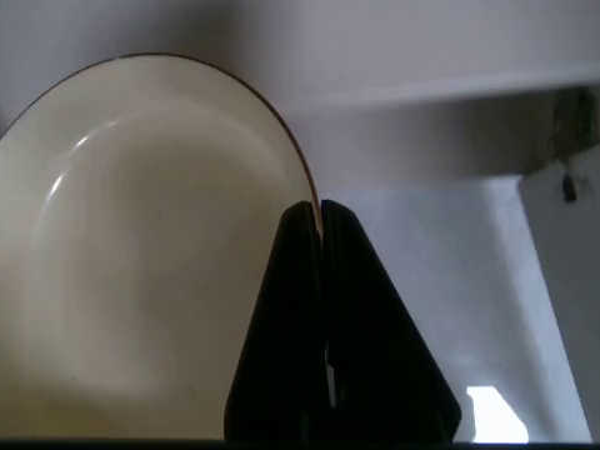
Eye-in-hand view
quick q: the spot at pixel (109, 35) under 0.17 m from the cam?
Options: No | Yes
No
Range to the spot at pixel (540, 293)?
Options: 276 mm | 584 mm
584 mm
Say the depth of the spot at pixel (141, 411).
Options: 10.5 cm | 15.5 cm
15.5 cm
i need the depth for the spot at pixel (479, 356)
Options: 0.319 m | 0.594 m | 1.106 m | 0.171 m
0.594 m
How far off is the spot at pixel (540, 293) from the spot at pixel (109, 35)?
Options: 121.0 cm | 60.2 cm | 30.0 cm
60.2 cm
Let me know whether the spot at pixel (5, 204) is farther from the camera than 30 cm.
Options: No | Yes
No
